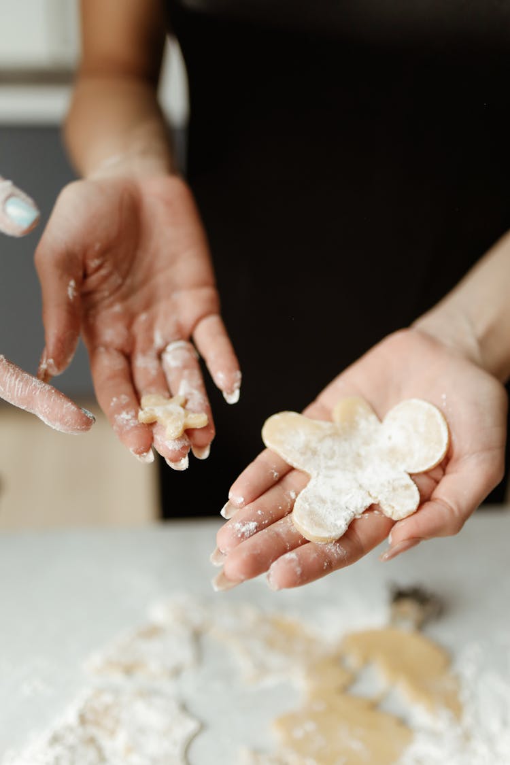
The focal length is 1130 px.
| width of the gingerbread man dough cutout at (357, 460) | 80 millimeters |
